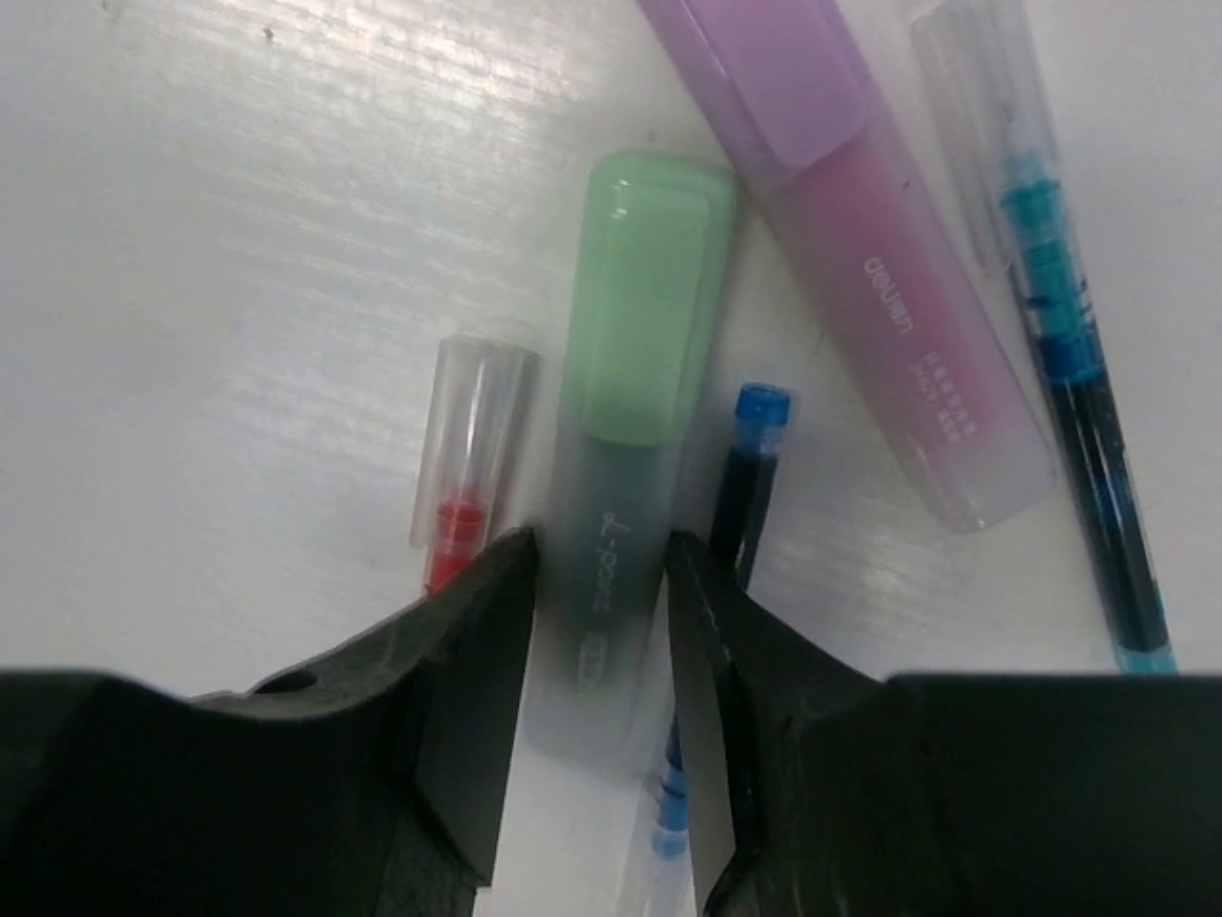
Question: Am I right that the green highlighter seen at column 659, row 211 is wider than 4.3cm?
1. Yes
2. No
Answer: 2

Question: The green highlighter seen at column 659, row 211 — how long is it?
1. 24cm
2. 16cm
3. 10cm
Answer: 3

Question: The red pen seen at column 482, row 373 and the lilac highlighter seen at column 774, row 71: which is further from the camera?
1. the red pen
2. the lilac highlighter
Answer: 1

